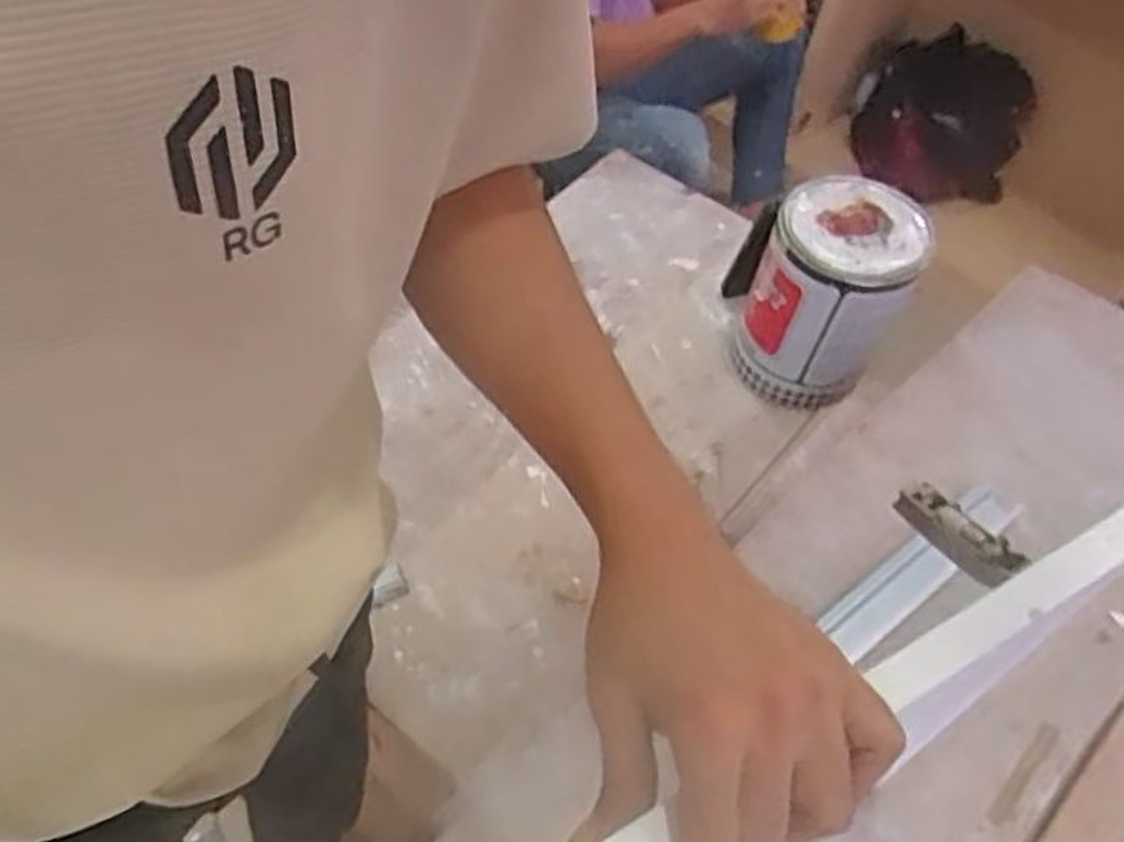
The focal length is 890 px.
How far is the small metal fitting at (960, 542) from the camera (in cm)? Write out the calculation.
Opposite edges: (900, 491), (1020, 572)
Physical size ≈ 7.3 cm
Apparent size = √((1020 − 900)² + (572 − 491)²) = 145 px
Distance = focal length × physical size ÷ apparent size = 890 × 7.3 ÷ 145 = 44.8 cm
